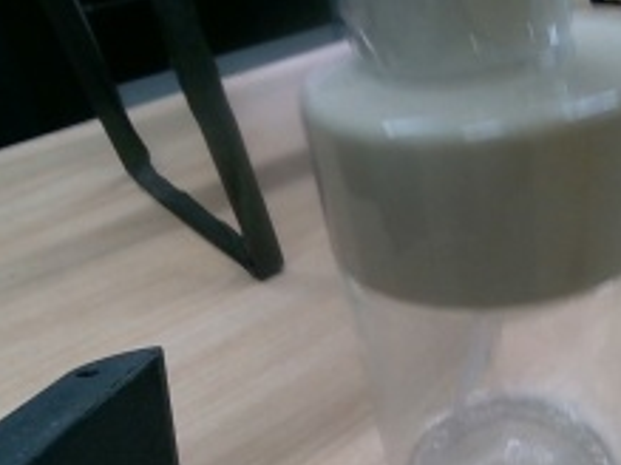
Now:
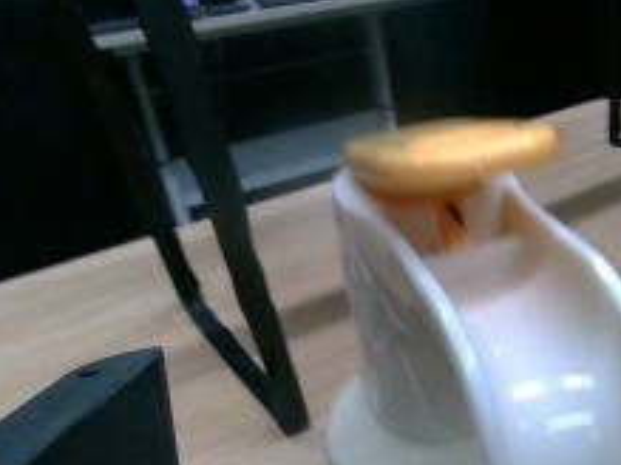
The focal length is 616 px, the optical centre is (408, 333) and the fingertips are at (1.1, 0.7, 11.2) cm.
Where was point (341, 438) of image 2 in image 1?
[323, 87]
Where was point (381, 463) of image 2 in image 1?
[388, 99]
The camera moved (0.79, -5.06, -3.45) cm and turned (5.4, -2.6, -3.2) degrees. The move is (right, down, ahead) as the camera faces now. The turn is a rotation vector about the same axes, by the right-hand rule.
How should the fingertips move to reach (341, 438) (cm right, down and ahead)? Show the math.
Match in image 1: (323, 87)
Lens distortion: small
With the camera's turn undone = (323, 87) rotated by (-5.4, 2.6, 3.2) degrees = (365, 150)
Disparity in y = 150 - 438 = -288 px
Pixels from centre = 150 - 333 = -183 px
Depth = (focal length * move down - pixels from centre * move ahead) / disparity = (616 * (-5.06) - (-183) * (-3.45)) / (-288) = (-3116.96 - 631.35) / (-288) = -3748.31 / (-288) = 13.0 cm
Right of the camera = (x - centre x) * depth / focal length = (341 - 408) * 13.0 / 616 = -1.4 cm
Down from the camera = (y - centre y) * depth / focal length = (438 - 333) * 13.0 / 616 = 2.2 cm
From the fingertips = (right, down, depth) - fingertips = (-1.4, 2.2, 13.0) - (1.1, 0.7, 11.2) = (-2.5, 1.5, 1.8) cm
Between the fingers? no
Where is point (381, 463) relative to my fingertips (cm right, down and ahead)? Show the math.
Match in image 1: (388, 99)
Lens distortion: small
With the camera's turn undone = (388, 99) rotated by (-5.4, 2.6, 3.2) degrees = (427, 163)
Disparity in y = 163 - 463 = -300 px
Pixels from centre = 163 - 333 = -170 px
Depth = (focal length * move down - pixels from centre * move ahead) / disparity = (616 * (-5.06) - (-170) * (-3.45)) / (-300) = (-3116.96 - 586.5) / (-300) = -3703.46 / (-300) = 12.3 cm
Right of the camera = (x - centre x) * depth / focal length = (381 - 408) * 12.3 / 616 = -0.5 cm
Down from the camera = (y - centre y) * depth / focal length = (463 - 333) * 12.3 / 616 = 2.6 cm
From the fingertips = (right, down, depth) - fingertips = (-0.5, 2.6, 12.3) - (1.1, 0.7, 11.2) = (-1.6, 1.9, 1.1) cm
Between the fingers? no
